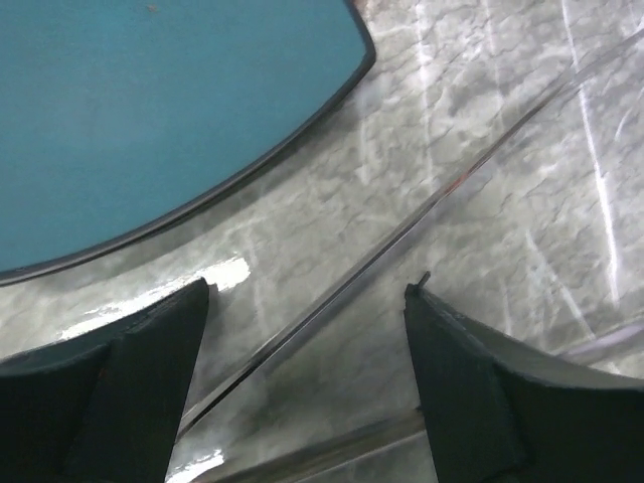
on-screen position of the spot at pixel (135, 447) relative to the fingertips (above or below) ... Below
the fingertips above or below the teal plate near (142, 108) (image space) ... Below
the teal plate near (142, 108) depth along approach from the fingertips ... 2.2 inches
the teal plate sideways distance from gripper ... Left by 2.6 inches
